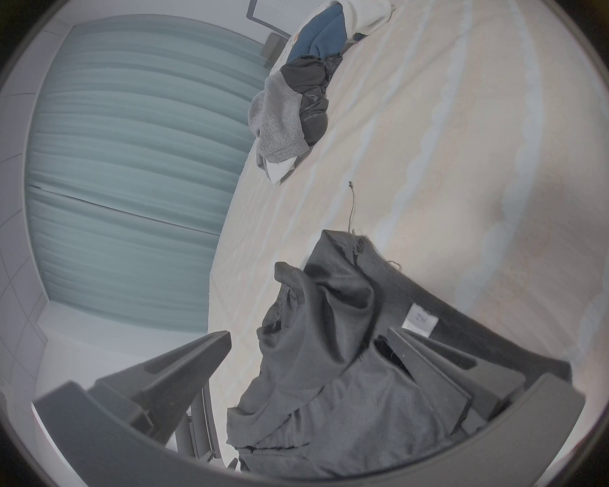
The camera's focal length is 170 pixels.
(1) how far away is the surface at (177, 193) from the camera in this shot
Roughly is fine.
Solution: The surface at (177, 193) has a depth from the camera of 121 cm.
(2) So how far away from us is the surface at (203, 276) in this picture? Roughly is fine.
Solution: The estimated depth of the surface at (203, 276) from the camera is 167 cm.
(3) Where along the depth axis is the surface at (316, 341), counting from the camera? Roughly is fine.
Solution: The camera sees the surface at (316, 341) at a depth of 12 cm.
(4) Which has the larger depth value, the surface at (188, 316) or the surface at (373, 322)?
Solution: In this photo, of the surface at (188, 316) and the surface at (373, 322), the more distant one is the surface at (188, 316).
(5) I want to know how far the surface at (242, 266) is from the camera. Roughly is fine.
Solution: Seen from the camera, the surface at (242, 266) lies at a depth of 47 cm.
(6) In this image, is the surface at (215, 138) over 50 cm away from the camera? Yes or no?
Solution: Yes.
